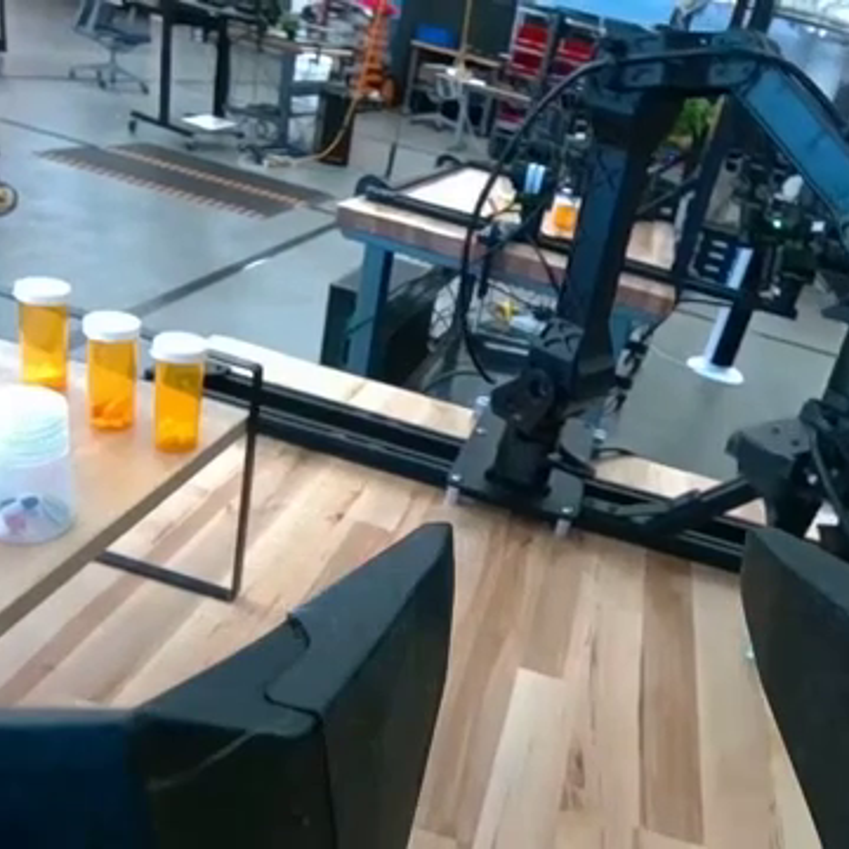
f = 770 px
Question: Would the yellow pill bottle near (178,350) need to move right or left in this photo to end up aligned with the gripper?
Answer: right

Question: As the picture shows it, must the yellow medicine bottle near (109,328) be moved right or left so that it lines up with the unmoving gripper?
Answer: right

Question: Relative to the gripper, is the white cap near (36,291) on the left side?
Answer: yes

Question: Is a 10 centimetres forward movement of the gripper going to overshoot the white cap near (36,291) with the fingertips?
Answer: no

